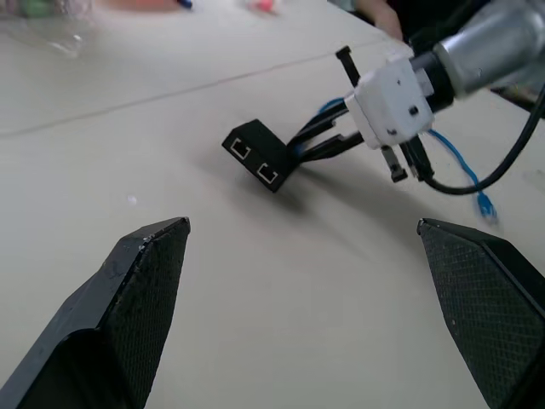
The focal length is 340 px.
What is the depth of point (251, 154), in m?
0.270
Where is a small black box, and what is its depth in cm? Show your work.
Pixel: (250, 142)
Edge pixels: (235, 128), (287, 176)
Size in the image = √((287 − 235)² + (176 − 128)²) = 71 px
True size ≈ 5.7 cm
Distance from the camera = focal length × true size / size in the image = 340 × 5.7 / 71 = 27.3 cm
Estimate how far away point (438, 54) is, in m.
0.241
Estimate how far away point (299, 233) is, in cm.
26.0
